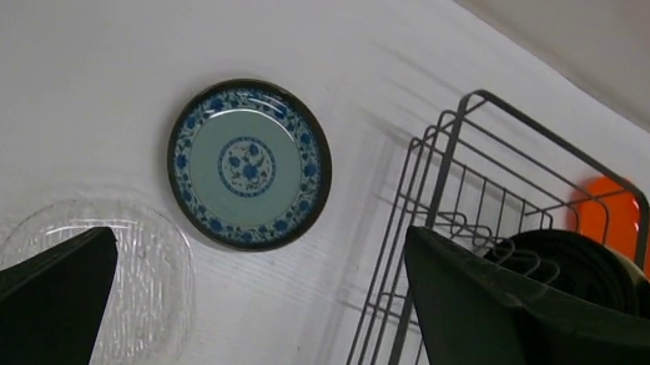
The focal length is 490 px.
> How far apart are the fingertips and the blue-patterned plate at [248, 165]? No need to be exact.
0.28 m.
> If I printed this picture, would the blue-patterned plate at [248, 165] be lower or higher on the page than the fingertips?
Higher.
